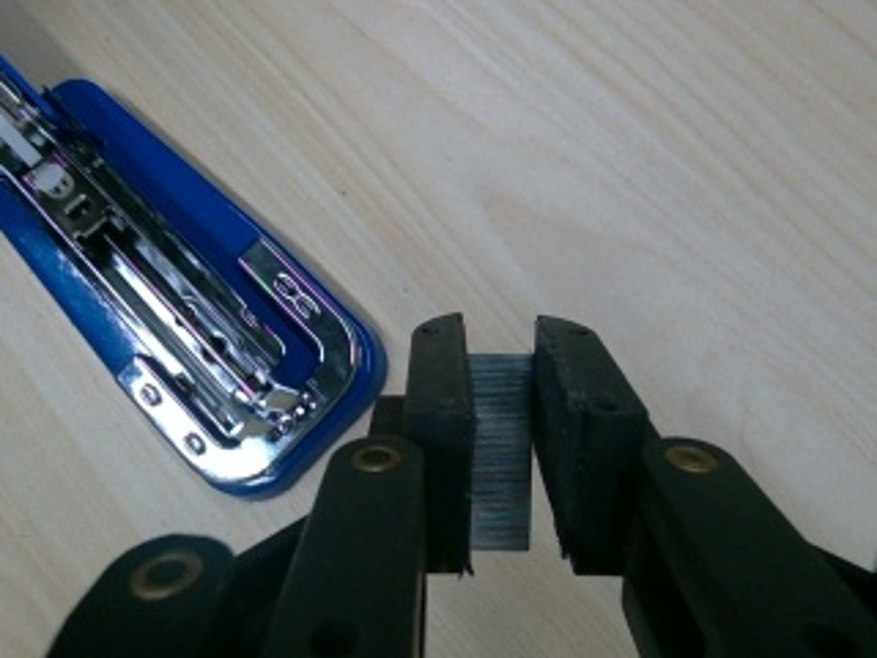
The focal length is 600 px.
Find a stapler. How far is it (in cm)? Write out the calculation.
Position in the image: (198, 341)
Opposite edges: (44, 281), (171, 149)
Size in pixels = √((171 - 44)² + (281 - 149)²) = 183 px
Real size ≈ 5.1 cm
Distance = focal length · real size / size in pixels = 600 · 5.1 / 183 = 16.7 cm
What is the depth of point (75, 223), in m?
0.149
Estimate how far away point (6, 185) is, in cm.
15.2
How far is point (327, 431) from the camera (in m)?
0.155
